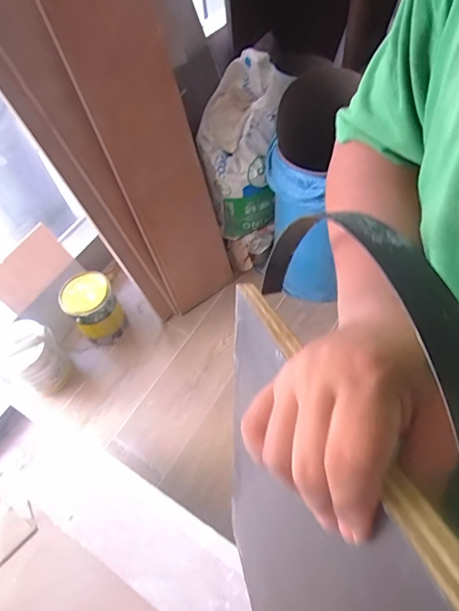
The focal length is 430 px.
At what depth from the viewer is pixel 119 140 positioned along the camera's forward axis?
117.3cm

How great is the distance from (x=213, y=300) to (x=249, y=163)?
18.56 inches

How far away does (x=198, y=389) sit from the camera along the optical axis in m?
1.342

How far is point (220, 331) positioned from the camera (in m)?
1.429

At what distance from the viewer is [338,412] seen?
0.619ft

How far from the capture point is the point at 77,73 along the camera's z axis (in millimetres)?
938

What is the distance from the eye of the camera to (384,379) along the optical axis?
7.42 inches

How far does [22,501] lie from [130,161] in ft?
2.959

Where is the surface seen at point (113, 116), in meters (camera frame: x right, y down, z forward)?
(-0.295, -0.483, 1.104)

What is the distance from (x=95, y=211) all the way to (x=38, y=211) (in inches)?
11.20

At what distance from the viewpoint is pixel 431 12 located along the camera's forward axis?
0.258m

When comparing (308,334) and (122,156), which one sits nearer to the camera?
(122,156)

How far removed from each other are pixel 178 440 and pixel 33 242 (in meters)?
0.747

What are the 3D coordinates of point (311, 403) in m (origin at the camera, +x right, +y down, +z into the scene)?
(0.038, 0.046, 0.201)

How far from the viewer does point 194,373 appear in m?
1.373

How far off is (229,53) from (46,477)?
4.348 feet

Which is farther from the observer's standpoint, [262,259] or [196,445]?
[262,259]

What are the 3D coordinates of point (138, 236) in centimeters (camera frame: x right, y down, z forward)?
(-29.9, -22.7, 142.9)

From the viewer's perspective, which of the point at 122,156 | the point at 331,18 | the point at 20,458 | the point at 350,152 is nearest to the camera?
the point at 350,152

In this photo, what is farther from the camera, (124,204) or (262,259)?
(262,259)

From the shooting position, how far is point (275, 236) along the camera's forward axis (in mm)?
1421

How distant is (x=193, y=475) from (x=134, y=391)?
0.324 m

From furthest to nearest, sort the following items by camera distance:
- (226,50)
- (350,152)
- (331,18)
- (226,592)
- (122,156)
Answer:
(331,18) → (226,50) → (122,156) → (226,592) → (350,152)
